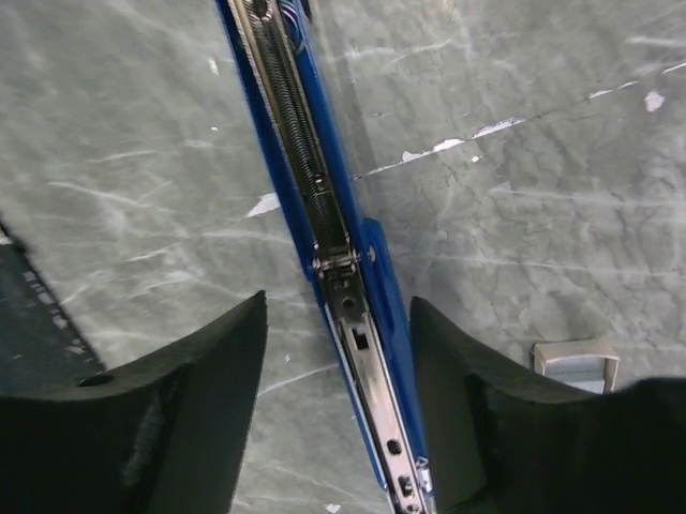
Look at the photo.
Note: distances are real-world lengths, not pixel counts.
Prompt: how far apart the point at (403, 439) and the point at (353, 51)
A rough figure will do. Spell it out.
Response: Fifteen centimetres.

Prompt: how far apart the point at (204, 295) and the point at (366, 97)
A rough figure will do. Spell it out.
Response: Eleven centimetres.

Prompt: how far apart the point at (255, 495) and the point at (24, 316)
A rough figure will do. Spell it out.
Response: Fifteen centimetres.

Prompt: How far does the point at (353, 51) lie from the point of view of this shot? A rough figure will do. Spell it out.
Response: Fourteen centimetres.

Prompt: Camera-to-point at (257, 97) range? A rough figure will do. Spell it out.
Response: Thirteen centimetres.

Prompt: Distance of the point at (255, 495) from the lens? A rough figure will do. Spell it out.
Response: Twenty-four centimetres.

Prompt: Give me the range from the camera to the point at (204, 295). A rough figure will do. Spell it out.
Response: Nineteen centimetres.

Prompt: Which one is more in the foreground, the point at (366, 97) or the point at (24, 316)?
Response: The point at (366, 97).

